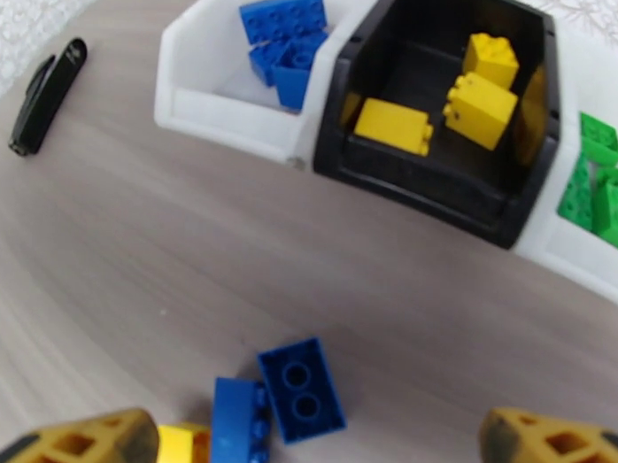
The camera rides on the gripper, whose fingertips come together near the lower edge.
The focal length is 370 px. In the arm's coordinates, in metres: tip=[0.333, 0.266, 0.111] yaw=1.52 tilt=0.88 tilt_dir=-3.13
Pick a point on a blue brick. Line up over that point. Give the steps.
Blue brick: at (308, 412)
Going straight down, the gripper lands at: (342, 420)
Error right in the image ≈ -0.017 m
Error up in the image ≈ 0.004 m
Image right, in the arm's axes = (cos(yaw), sin(yaw)) = (cos(1.52), sin(1.52)) = (0.051, 0.999)
Image up, in the arm's axes = (-sin(yaw), cos(yaw)) = (-0.999, 0.051)
Move = error right * image right + error up * image up = -0.017 * (0.051, 0.999) + 0.004 * (-0.999, 0.051) = (-0.005, -0.017) m
Goal = tip + move = (0.333, 0.266) + (-0.005, -0.017) = (0.328, 0.249) m
Distance to move = sqrt((-0.005)^2 + (-0.017)^2) = 0.018 m
Lined up already (within 0.02 m)? 0.018 < 0.02, so yes
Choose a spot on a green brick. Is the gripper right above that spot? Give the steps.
Green brick: at (600, 142)
Going straight down, the gripper lands at: (342, 420)
Error right in the image ≈ 0.206 m
Error up in the image ≈ 0.166 m
Image right, in the arm's axes = (cos(yaw), sin(yaw)) = (cos(1.52), sin(1.52)) = (0.051, 0.999)
Image up, in the arm's axes = (-sin(yaw), cos(yaw)) = (-0.999, 0.051)
Move = error right * image right + error up * image up = 0.206 * (0.051, 0.999) + 0.166 * (-0.999, 0.051) = (-0.155, 0.214) m
Goal = tip + move = (0.333, 0.266) + (-0.155, 0.214) = (0.178, 0.480) m
Distance to move = sqrt((-0.155)^2 + 0.214^2) = 0.264 m
Lined up (within 0.02 m)? 0.264 >= 0.02, so no
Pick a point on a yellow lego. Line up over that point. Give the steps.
Yellow lego: at (398, 126)
Going straight down, the gripper lands at: (342, 420)
Error right in the image ≈ 0.038 m
Error up in the image ≈ 0.155 m
Image right, in the arm's axes = (cos(yaw), sin(yaw)) = (cos(1.52), sin(1.52)) = (0.051, 0.999)
Image up, in the arm's axes = (-sin(yaw), cos(yaw)) = (-0.999, 0.051)
Move = error right * image right + error up * image up = 0.038 * (0.051, 0.999) + 0.155 * (-0.999, 0.051) = (-0.153, 0.046) m
Goal = tip + move = (0.333, 0.266) + (-0.153, 0.046) = (0.180, 0.312) m
Distance to move = sqrt((-0.153)^2 + 0.046^2) = 0.160 m
Lined up already (within 0.02 m)? 0.160 >= 0.02, so no
